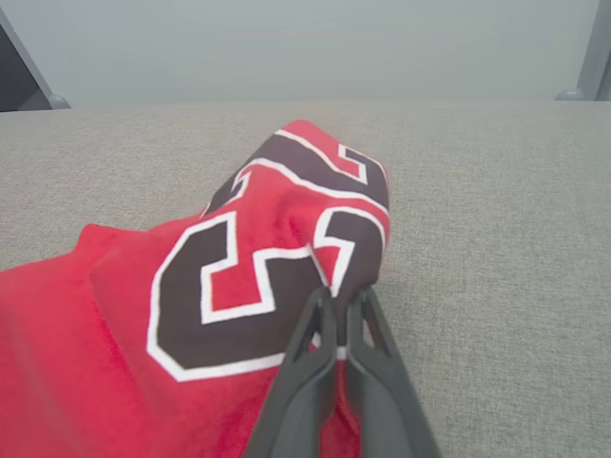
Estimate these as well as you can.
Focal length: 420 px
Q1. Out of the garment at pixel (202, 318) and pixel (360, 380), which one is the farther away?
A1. the garment at pixel (202, 318)

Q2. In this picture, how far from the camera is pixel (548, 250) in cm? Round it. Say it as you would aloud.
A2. twenty-one centimetres

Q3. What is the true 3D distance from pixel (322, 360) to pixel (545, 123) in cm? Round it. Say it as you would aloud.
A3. thirty-two centimetres

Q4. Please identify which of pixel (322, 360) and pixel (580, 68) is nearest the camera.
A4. pixel (322, 360)

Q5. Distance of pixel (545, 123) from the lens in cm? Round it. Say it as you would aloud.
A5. thirty-two centimetres

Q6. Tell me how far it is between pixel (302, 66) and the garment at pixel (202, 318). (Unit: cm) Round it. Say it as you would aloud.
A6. sixty-six centimetres

